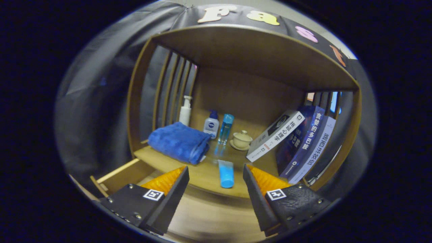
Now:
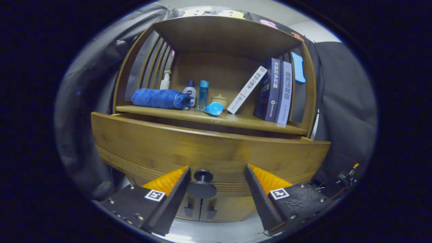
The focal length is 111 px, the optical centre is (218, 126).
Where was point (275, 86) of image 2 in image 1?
[305, 147]
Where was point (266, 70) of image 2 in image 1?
[303, 118]
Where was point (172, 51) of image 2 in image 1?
[193, 67]
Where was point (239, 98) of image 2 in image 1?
[262, 149]
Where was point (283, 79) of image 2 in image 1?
[318, 141]
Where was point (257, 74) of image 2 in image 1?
[291, 123]
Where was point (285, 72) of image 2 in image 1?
[324, 133]
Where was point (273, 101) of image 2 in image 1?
[295, 162]
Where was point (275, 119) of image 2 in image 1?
[288, 177]
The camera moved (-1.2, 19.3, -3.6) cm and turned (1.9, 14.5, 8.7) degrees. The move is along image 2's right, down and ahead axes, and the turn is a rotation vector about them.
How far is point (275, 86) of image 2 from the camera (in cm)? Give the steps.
Match in image 1: (305, 147)
Lens distortion: too large to triangulate
Estimated depth ≈ 31.1 cm
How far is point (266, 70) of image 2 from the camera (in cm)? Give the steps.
Match in image 1: (303, 118)
Lens distortion: too large to triangulate
Estimated depth ≈ 34.6 cm
